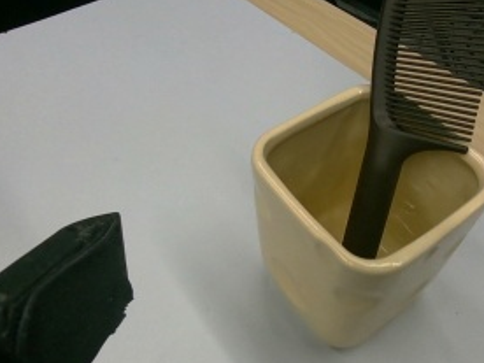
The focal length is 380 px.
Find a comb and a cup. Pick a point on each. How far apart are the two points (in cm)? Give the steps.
Comb: at (441, 27), depth ≈ 15.2 cm
Cup: at (348, 291), depth ≈ 14.4 cm
Offset in the image plane ≈ 11.1 cm
Depth offset = 15.2 − 14.4 = 0.8 cm
Straight-line distance = √(offset in the image plane² + depth offset²) = √(11.1² + 0.8²) = 11.1 cm
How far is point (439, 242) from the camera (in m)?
0.138
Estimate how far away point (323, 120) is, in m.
0.180
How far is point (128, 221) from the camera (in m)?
0.272
